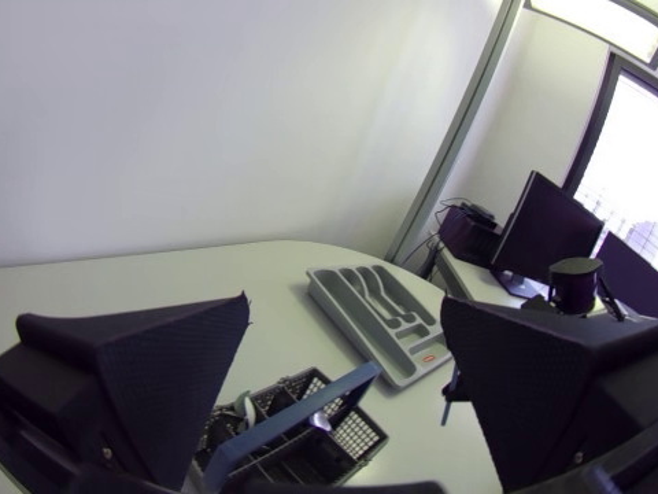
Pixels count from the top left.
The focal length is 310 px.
From where the picture was taken, the surface at 596,166 is about 158.7 cm away.
From where the picture was taken, the surface at 191,13 is about 42.0 cm away.
The image puts the surface at 122,242 at a depth of 59.6 cm.
Measured from the camera, the surface at 524,284 is 145.3 cm away.
Along the camera's viewing axis, the surface at 420,15 is 80.1 cm out.
The direct distance between the surface at 122,242 and the surface at 524,284 works out to 177.0 cm.
